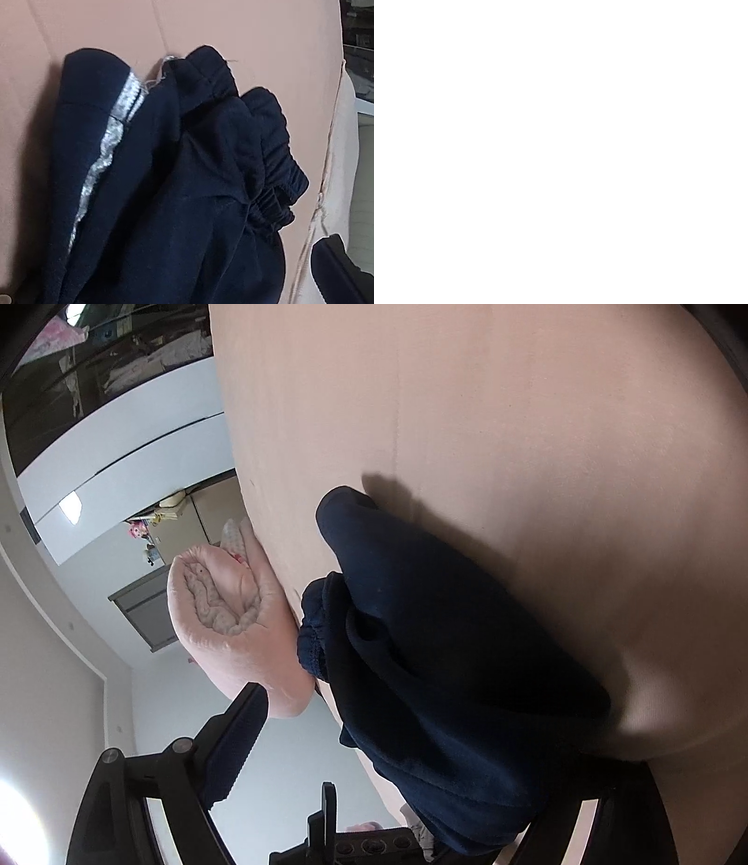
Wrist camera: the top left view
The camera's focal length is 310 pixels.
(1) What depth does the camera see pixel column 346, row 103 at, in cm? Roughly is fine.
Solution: approx. 103 centimeters
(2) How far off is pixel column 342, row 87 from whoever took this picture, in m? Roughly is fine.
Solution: approx. 1.06 meters
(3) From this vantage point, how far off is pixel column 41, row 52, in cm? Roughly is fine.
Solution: approx. 10 centimeters
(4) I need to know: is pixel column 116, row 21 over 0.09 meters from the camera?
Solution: yes
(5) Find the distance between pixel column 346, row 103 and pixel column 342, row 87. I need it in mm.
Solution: approx. 73 millimeters
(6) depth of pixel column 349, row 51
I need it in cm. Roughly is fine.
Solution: approx. 197 centimeters
